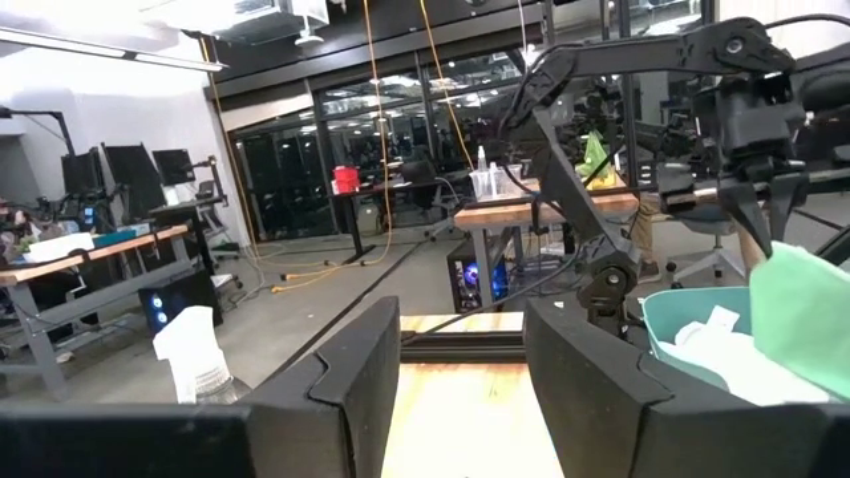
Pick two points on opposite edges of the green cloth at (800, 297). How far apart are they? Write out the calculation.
Actual size ≈ 12.4 cm
Opposite edges: (800, 248), (800, 376)
Size in pixels = 376 - 248 = 128 px
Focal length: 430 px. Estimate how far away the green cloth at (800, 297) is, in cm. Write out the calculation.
Distance from the camera = focal length × actual size / size in pixels = 430 × 12.4 / 128 = 41.7 cm
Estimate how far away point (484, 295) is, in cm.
208.4
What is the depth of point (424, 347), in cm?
72.6
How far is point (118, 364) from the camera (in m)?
2.94
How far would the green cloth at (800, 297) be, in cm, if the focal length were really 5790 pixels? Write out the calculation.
Distance from the camera = focal length × actual size / size in pixels = 5790 × 12.4 / 128 = 560.9 cm
